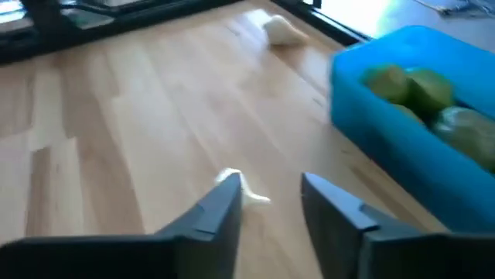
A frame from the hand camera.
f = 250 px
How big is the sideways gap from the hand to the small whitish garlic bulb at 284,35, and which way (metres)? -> Approximately 0.034 metres to the right.
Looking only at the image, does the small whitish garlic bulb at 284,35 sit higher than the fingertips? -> Yes.
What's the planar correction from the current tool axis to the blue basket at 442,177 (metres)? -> It's 0.117 metres to the right and 0.027 metres down.
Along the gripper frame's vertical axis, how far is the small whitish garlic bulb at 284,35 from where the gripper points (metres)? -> 0.069 metres up relative to the gripper axis.
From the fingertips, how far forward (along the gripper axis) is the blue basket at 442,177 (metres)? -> Approximately 0.052 metres.
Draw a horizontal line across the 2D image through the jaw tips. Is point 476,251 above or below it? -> Point 476,251 appears below the jaw tips in the 2D image.
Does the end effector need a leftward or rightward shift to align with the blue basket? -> right
